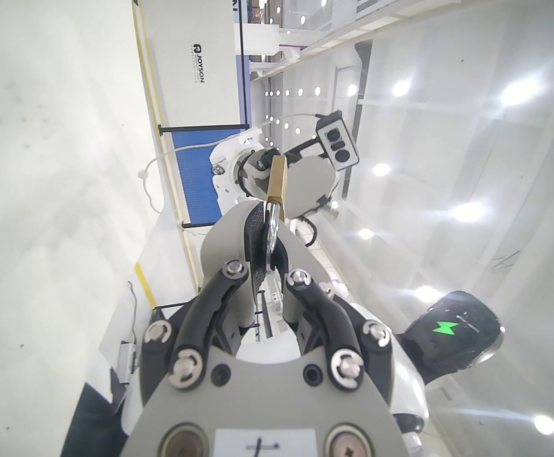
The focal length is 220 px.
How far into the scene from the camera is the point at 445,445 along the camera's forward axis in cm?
522.4

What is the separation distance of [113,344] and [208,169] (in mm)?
2413

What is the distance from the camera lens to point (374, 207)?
8284mm

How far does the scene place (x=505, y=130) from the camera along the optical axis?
15.603ft

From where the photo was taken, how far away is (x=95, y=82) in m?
0.298

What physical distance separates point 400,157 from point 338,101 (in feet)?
11.754

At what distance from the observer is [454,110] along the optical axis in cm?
549.8

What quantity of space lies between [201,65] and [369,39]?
7461 mm

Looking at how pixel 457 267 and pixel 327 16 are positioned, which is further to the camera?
pixel 327 16

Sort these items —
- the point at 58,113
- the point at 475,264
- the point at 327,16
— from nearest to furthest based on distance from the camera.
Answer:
the point at 58,113 < the point at 475,264 < the point at 327,16

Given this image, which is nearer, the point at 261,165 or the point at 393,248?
the point at 261,165

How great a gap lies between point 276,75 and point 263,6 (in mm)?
2824

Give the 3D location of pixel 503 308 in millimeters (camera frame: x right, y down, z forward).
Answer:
(5898, 2094, 5385)

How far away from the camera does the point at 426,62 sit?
5618 mm

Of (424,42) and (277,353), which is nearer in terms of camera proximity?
(277,353)

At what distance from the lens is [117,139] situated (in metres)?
0.377

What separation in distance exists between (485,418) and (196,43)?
891.9 cm

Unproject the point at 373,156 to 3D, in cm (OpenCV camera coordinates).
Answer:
(363.5, -269.0, 816.5)

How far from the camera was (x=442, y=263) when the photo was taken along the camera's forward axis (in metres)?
6.688

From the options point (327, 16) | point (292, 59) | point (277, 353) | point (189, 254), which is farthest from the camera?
point (292, 59)

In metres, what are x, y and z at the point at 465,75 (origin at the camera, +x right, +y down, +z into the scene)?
(4.587, -3.709, 4.907)

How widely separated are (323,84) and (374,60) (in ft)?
7.847

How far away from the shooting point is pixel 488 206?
5660mm
